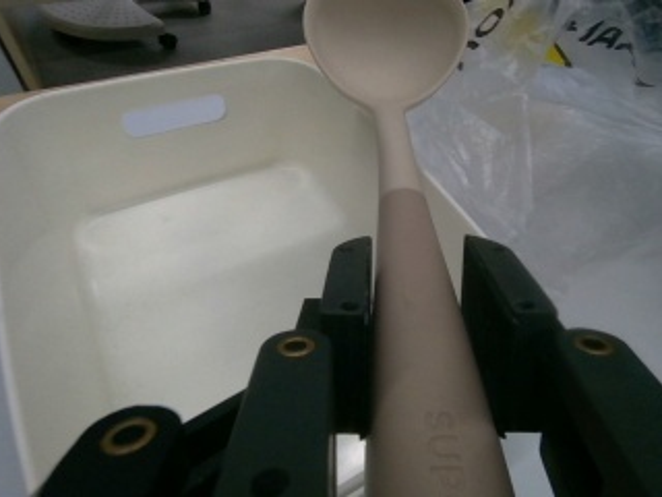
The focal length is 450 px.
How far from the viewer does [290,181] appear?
378 millimetres

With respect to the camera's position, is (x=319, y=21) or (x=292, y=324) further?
(x=292, y=324)

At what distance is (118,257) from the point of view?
1.051ft

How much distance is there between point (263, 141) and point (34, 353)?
0.229 m

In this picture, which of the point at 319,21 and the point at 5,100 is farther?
the point at 5,100

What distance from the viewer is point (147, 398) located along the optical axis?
25.7 centimetres

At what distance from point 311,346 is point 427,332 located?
0.078ft

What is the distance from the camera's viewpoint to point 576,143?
0.441 metres

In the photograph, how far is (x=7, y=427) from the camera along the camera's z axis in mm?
247

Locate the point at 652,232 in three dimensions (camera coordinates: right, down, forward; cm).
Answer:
(27.7, -1.3, 36.1)

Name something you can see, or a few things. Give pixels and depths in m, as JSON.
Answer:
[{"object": "bin", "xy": [58, 208], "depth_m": 0.310}, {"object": "handle", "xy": [412, 259], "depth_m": 0.109}]

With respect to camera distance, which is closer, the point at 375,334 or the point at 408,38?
the point at 375,334

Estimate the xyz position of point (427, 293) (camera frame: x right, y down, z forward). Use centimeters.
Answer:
(2.0, 0.9, 9.4)

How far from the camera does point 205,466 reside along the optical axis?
6.6 cm

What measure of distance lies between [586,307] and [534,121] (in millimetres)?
243

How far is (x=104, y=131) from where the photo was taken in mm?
310

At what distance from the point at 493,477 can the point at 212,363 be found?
0.234 metres

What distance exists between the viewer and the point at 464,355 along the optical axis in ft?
0.261
